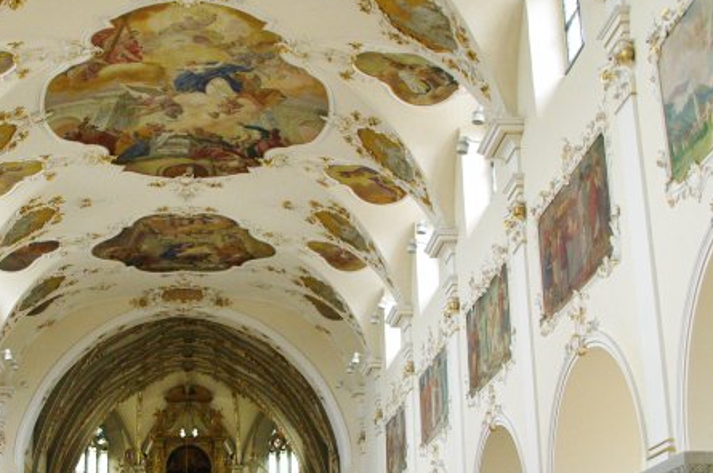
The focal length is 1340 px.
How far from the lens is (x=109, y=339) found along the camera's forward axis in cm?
3127

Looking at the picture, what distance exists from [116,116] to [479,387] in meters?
7.13

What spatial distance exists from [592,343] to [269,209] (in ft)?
40.1

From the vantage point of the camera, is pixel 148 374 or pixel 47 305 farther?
pixel 148 374

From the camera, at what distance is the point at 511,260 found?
1600 cm

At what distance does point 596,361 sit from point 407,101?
6.36 metres

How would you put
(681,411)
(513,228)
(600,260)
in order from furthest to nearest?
(513,228) > (600,260) > (681,411)

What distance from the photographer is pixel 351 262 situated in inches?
1005

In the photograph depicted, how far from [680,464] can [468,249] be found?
26.7ft

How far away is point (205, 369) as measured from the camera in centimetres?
3733

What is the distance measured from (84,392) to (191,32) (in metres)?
17.4

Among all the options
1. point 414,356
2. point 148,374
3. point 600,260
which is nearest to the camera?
point 600,260

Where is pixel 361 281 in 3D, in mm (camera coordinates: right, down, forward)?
(80, 874, 26222)

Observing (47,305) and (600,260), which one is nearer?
(600,260)

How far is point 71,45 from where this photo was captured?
17.9 meters

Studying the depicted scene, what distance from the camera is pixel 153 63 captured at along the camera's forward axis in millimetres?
18985

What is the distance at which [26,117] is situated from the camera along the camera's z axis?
19.6 meters

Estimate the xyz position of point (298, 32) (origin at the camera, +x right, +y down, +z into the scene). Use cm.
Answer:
(-77, -266, 1782)

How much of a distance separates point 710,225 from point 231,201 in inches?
582

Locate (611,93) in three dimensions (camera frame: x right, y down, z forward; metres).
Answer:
(2.28, -1.28, 12.64)

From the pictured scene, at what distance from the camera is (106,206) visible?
24.2m

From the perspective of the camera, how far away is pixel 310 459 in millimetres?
36287

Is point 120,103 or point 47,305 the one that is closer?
point 120,103
